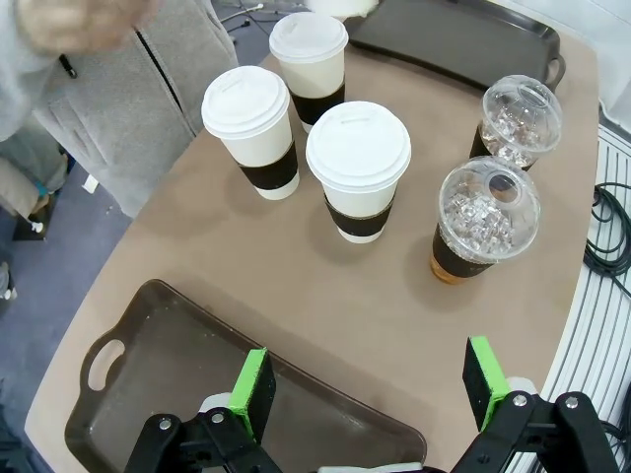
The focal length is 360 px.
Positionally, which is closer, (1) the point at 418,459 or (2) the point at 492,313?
(1) the point at 418,459

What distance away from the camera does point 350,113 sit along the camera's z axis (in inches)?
11.70

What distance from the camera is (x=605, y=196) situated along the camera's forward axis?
54.2 cm

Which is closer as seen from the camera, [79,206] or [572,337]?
[572,337]

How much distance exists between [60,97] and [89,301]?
0.974 ft

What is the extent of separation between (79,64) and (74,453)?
0.520 metres

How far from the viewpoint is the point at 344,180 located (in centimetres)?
28.0

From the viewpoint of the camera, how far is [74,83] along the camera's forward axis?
373mm

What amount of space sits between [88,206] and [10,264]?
706 mm

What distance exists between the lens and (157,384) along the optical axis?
0.392 metres

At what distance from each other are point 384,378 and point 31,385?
74.25 inches

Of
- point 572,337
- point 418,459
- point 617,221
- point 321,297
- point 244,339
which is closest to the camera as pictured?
point 418,459

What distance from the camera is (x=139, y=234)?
47.8 centimetres

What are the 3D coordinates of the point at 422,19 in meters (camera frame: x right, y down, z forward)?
(0.208, -0.431, 0.578)

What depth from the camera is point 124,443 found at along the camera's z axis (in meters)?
0.365

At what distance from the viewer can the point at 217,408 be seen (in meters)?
0.099

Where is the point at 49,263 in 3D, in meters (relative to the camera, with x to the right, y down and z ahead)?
(-1.421, 0.117, 1.543)
